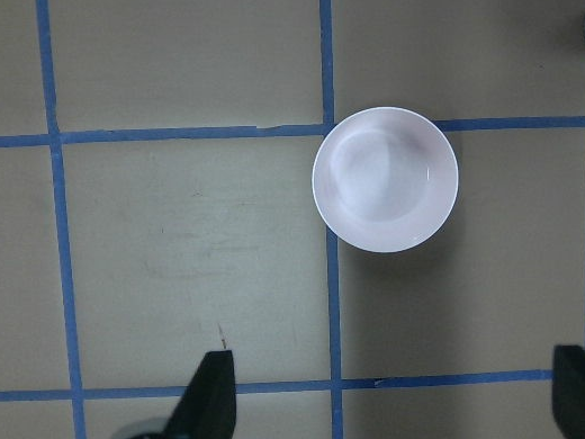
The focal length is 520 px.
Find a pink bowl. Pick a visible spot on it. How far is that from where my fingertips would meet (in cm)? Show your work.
Where the fingertips would meet: at (389, 358), depth ≈ 16.0 cm
Pink bowl: at (384, 179), depth ≈ 46.6 cm
Ahead = object depth - fingertip depth = 46.6 - 16.0 = 30.6 cm
Right of the fingertips ≈ 1.8 cm
Down from the fingertips ≈ -4.9 cm
Total distance = √(ahead² + right² + down²) = √(30.6² + 1.8² + (-4.9)²) = 31.0 cm
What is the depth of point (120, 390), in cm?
48.6
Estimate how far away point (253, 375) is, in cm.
48.7
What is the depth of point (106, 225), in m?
0.467
